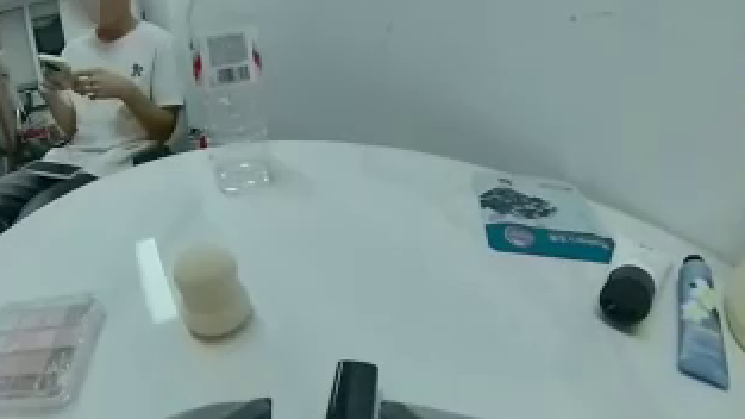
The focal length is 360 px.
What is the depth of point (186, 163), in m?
0.443
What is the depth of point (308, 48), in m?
0.750
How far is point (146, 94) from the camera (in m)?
0.981
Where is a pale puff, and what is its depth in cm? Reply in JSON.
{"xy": [208, 291], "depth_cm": 18.2}
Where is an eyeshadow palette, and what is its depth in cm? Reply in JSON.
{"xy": [34, 346], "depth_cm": 18.1}
